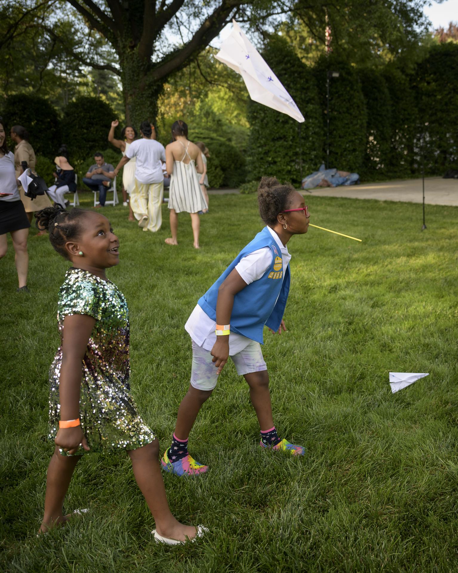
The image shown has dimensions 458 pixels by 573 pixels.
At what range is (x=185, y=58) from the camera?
16.0 meters

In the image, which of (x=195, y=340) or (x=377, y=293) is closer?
(x=195, y=340)

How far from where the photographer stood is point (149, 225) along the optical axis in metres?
9.50

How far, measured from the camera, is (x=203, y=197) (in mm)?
8047

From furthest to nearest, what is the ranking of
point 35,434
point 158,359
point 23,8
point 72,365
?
point 23,8 → point 158,359 → point 35,434 → point 72,365

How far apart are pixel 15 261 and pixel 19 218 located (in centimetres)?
52

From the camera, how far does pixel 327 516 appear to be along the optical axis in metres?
2.15

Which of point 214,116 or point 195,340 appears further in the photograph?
point 214,116

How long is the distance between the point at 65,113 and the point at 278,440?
19233mm

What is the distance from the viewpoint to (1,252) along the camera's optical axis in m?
5.43

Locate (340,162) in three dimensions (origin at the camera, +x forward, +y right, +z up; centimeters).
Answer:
(1820, 413, 460)

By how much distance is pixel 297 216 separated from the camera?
2.41 meters

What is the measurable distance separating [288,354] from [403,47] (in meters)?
15.6

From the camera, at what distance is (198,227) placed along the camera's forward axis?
7.77 m

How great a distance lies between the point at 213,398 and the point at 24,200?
6.53 m

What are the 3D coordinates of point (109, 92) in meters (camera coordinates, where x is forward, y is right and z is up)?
(40.75, -9.95, 16.04)

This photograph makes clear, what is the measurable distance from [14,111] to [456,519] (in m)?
19.7

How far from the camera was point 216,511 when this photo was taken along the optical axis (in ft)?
7.28

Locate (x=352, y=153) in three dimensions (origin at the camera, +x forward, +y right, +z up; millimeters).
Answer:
(18172, 4568, 4915)

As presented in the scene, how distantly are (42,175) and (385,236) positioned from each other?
499 inches

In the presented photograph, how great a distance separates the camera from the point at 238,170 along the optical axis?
21.2 meters

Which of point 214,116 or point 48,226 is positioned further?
point 214,116

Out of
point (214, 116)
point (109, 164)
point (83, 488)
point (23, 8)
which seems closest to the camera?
point (83, 488)
